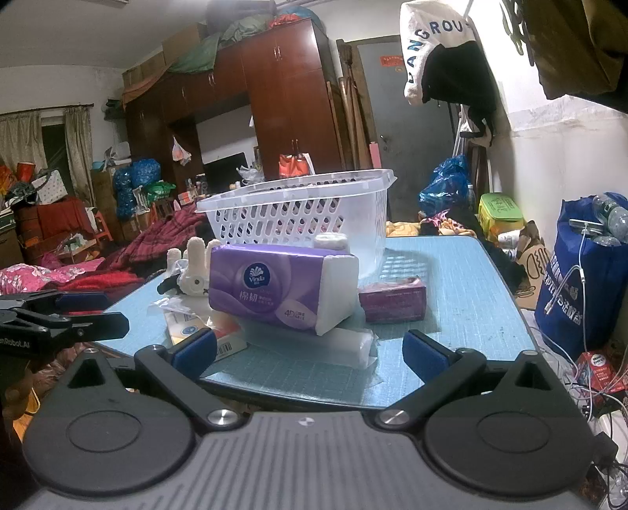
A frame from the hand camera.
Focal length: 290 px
Seen from the camera, the purple tissue pack at <283, 286> lies at a depth of 24cm.
Measured point to point, the purple tissue pack at <283, 286> and point <433, 132> are 277cm apart.
In the real scene, point <283, 234> and point <288, 81> are separated by 254cm, point to point.
The image puts point <433, 132> at a depth of 241cm.
